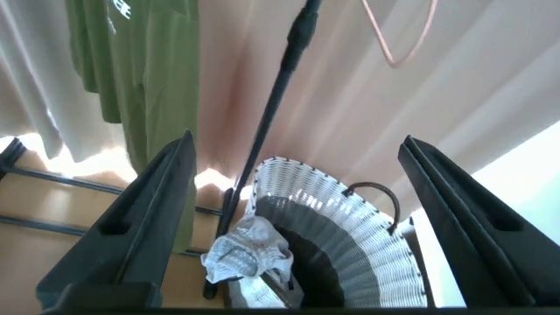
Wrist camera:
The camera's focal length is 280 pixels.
Subtracting the depth of pixel column 228, row 265 from that of pixel column 292, row 144 gives 242 mm.
Pixel column 201, row 228 is at a depth of 938 mm.
Pixel column 201, row 228 and pixel column 228, row 265 are 455 mm apart.
The segment joining pixel column 348, row 212 and pixel column 229, row 258 has a length of 383 mm.
A string stretched from pixel column 340, row 283 to pixel column 388, row 272 would measure 212 mm.
The distance from the camera to pixel column 388, row 272 comes out to 703 mm.
By my estimate, pixel column 340, row 283 is 871 mm from the camera.
Pixel column 229, row 258 lies at roughly 518 mm from the camera.
